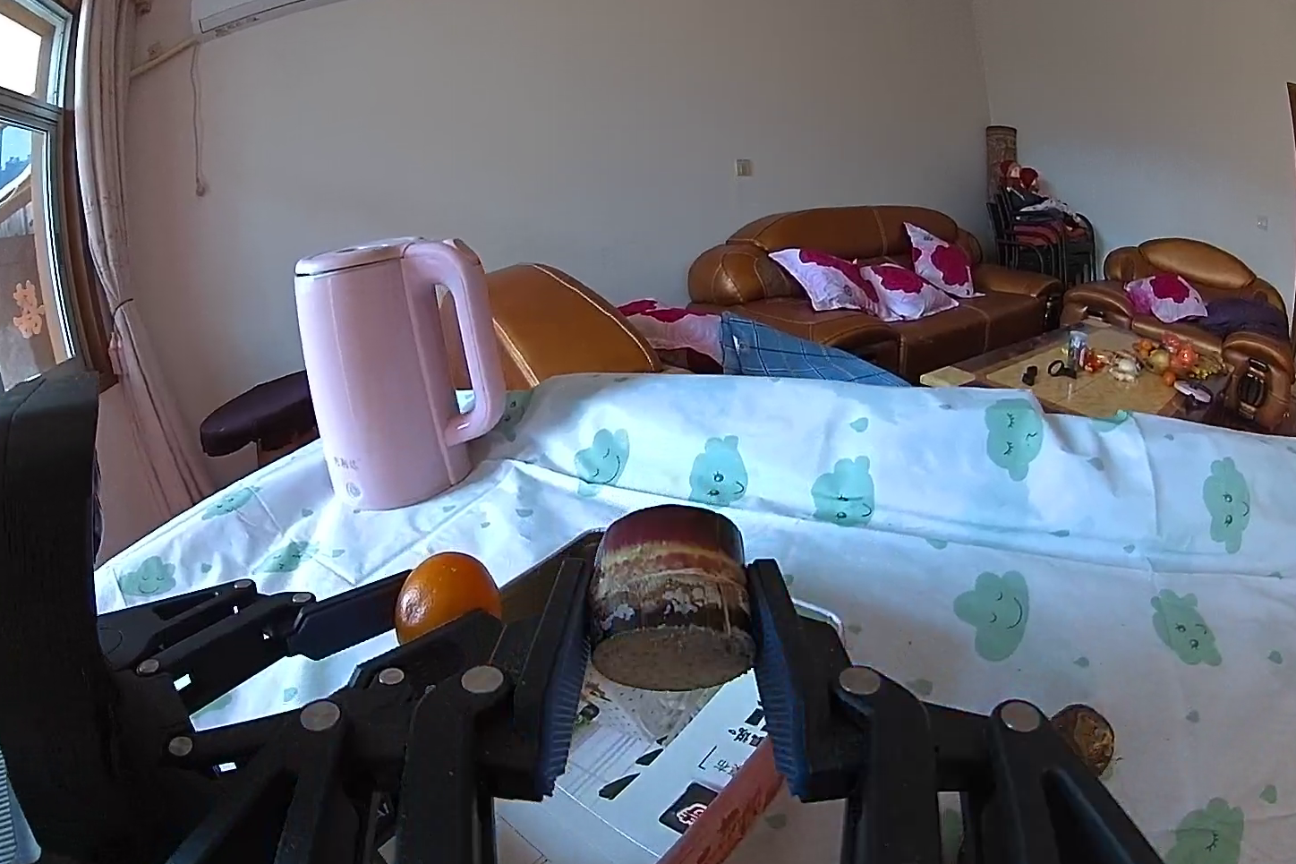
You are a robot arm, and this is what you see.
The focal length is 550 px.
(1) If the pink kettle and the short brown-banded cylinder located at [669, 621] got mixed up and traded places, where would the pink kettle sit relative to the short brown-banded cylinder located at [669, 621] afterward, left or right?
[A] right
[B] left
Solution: A
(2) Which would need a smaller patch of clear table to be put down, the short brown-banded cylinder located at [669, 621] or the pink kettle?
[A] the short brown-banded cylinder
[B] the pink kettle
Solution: A
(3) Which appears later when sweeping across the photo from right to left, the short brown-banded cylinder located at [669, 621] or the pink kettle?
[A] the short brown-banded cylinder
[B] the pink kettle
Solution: B
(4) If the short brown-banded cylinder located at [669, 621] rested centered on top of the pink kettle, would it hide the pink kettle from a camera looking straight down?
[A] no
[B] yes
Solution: A
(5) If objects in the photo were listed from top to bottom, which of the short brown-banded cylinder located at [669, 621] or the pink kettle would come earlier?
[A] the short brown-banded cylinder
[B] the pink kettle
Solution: B
